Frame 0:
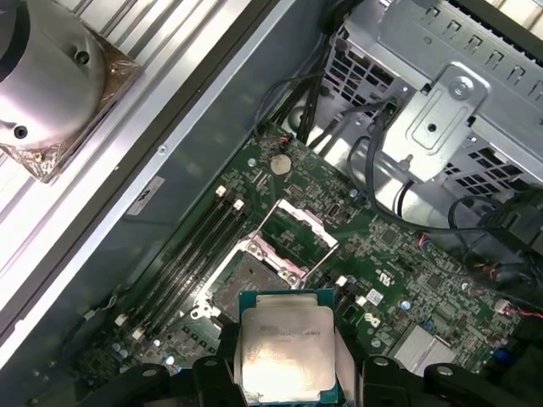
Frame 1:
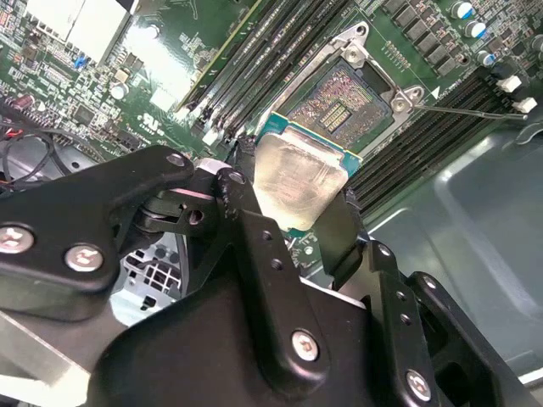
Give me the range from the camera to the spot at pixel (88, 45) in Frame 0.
0.328m
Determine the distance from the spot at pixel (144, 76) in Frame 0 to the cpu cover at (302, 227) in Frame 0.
0.233m
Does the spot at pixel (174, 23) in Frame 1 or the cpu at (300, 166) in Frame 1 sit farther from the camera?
the spot at pixel (174, 23) in Frame 1
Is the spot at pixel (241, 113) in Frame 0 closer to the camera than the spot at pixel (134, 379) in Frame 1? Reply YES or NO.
NO
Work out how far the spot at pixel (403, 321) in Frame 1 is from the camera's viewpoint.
0.084m
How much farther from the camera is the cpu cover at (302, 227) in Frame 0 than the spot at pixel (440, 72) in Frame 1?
0.113m
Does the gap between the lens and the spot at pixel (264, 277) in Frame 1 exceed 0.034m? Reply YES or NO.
YES
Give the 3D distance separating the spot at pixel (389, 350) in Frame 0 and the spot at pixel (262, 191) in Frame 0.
0.189m
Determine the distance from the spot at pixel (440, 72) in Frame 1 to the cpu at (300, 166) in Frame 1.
0.130m
